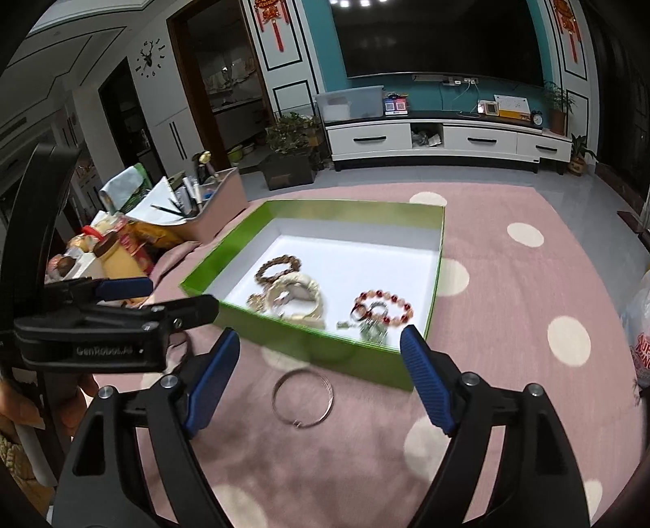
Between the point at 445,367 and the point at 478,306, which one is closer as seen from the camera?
the point at 445,367

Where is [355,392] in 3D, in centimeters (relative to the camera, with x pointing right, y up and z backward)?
(3.2, -11.9, -20.9)

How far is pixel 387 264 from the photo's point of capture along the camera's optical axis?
12.92 inches

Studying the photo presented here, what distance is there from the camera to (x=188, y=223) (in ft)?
1.505

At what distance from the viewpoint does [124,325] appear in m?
0.083

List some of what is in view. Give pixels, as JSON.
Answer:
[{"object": "silver bangle", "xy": [302, 398]}]

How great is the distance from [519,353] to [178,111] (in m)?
3.088

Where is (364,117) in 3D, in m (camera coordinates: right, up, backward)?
(0.305, 1.044, -1.548)

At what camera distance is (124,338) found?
8.1cm

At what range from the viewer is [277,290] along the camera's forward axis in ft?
0.977

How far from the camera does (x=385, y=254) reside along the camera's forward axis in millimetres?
343

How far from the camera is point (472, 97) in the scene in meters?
1.377

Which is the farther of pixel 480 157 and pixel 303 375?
pixel 480 157

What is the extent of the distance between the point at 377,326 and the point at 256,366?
0.137 meters

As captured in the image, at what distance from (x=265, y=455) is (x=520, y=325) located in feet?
0.953

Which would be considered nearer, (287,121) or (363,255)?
(363,255)

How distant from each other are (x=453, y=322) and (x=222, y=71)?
4632 millimetres

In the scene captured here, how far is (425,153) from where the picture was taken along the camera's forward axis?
1.565 meters
